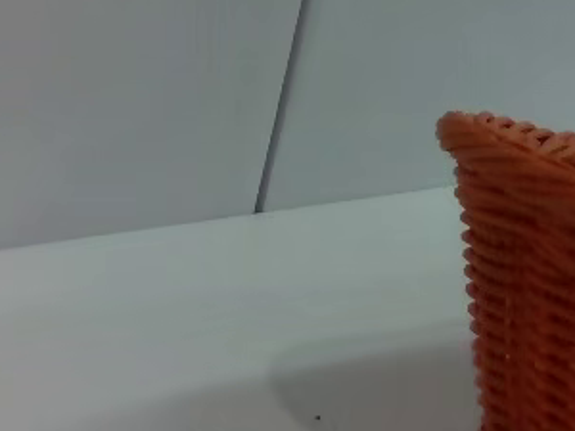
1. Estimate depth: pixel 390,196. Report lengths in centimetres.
~55.0 centimetres
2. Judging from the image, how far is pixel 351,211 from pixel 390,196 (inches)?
~1.4 inches
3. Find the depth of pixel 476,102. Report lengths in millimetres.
~553 millimetres
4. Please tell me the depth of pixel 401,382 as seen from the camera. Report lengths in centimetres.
~38.2 centimetres
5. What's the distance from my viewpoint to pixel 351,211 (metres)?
~0.520 metres
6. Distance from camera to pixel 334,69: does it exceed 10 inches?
yes
